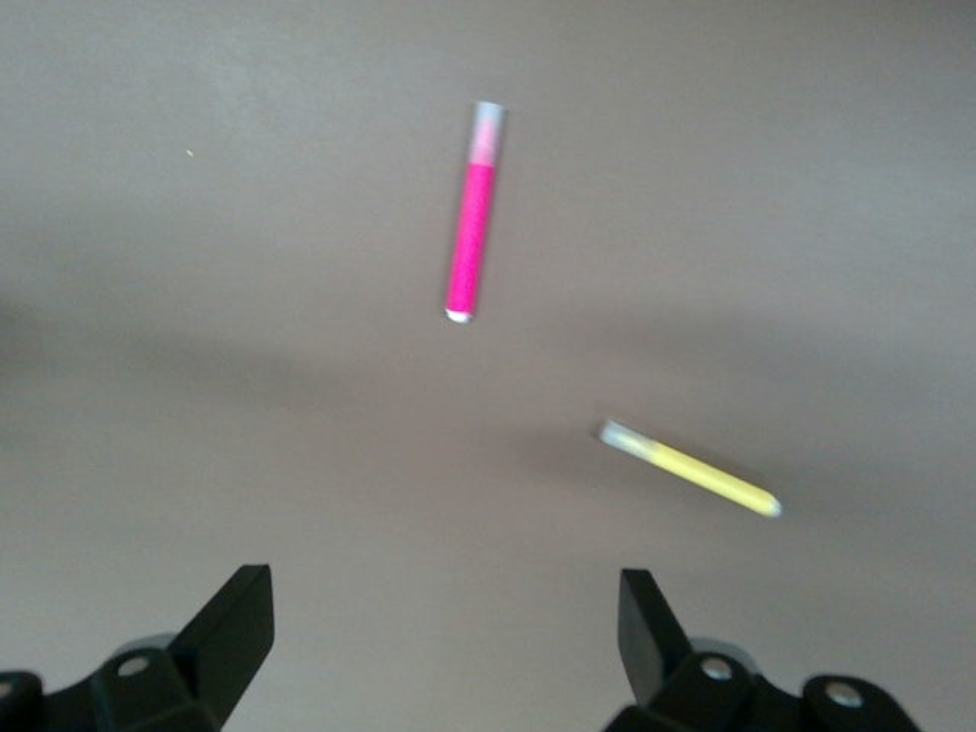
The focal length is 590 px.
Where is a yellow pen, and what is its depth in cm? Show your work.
Location: (694, 470)
Endpoints: (600, 428), (780, 510)
Apparent size = sqrt((780 - 600)**2 + (510 - 428)**2) = 198 px
Real size ~ 14.0 cm
Depth = focal length * real size / apparent size = 590 * 14.0 / 198 = 41.7 cm
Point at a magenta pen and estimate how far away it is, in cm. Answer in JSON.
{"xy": [475, 214], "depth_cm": 36.6}
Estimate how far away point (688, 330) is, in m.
0.385
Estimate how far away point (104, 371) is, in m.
0.418
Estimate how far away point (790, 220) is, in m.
0.361
